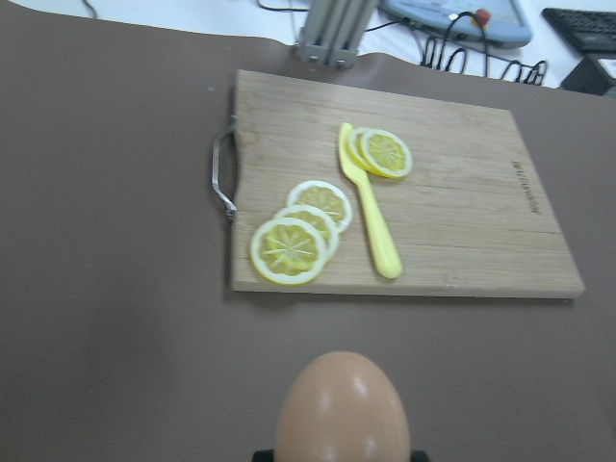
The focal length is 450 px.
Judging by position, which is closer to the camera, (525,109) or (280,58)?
(280,58)

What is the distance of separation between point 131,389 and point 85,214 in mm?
141

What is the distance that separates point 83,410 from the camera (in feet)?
0.905

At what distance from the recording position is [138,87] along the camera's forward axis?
1.401 ft

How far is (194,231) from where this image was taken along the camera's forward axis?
0.362m

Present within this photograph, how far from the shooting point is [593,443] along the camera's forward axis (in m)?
0.356

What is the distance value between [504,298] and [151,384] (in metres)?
0.308

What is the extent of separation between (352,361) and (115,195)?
10.95 inches

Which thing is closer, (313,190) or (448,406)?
(448,406)

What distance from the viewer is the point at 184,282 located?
13.26 inches

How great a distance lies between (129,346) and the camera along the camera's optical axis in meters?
0.303

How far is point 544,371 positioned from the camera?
38.0 cm

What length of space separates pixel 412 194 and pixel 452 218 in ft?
0.144

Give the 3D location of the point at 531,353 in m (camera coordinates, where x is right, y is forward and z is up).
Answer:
(0.193, 0.386, -0.104)

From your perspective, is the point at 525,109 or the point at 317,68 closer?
the point at 317,68

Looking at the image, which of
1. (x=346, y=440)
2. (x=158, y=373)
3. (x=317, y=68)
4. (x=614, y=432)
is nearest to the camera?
(x=346, y=440)

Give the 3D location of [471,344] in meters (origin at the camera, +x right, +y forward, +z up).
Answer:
(0.136, 0.375, -0.092)

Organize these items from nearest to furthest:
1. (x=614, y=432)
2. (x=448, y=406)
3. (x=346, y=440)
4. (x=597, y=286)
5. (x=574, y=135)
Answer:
(x=346, y=440)
(x=448, y=406)
(x=614, y=432)
(x=597, y=286)
(x=574, y=135)

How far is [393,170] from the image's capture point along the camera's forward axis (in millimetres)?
421

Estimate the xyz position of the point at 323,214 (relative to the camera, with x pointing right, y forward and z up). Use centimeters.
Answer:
(1.3, 37.2, 1.6)

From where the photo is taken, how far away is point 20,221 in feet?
1.077

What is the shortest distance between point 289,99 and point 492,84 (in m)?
0.305

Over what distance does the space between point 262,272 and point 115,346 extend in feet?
0.364
